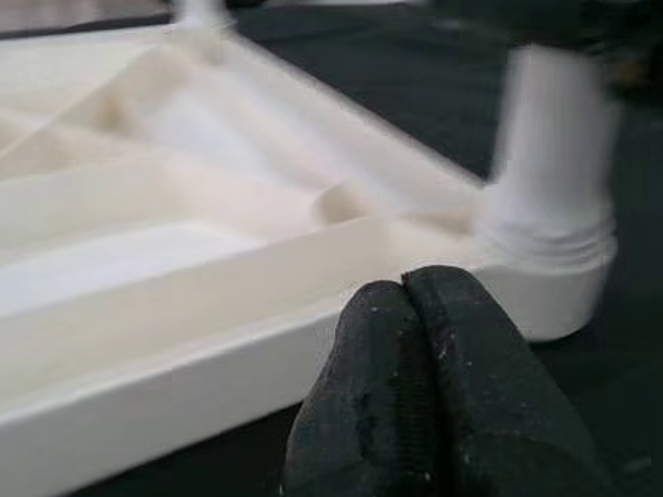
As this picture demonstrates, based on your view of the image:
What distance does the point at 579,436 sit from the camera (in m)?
0.062

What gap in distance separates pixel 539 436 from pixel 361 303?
27 mm

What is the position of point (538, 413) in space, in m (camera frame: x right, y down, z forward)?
(0.022, 0.017, 0.064)

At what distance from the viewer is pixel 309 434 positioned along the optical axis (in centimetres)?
6.4

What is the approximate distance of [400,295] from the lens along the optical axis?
84 millimetres

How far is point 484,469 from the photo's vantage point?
0.060m

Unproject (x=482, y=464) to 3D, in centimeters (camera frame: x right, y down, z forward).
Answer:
(1.5, 2.1, 6.0)

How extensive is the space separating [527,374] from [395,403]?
0.055ft

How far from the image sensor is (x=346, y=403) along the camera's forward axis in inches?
2.55

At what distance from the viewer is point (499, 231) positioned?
0.244 meters

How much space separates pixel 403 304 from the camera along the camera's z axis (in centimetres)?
8.2

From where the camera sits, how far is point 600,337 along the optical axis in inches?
10.59

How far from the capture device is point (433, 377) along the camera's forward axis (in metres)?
0.072

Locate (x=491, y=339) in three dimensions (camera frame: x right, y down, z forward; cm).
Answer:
(2.0, 1.1, 7.5)

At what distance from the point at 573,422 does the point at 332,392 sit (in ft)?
0.085
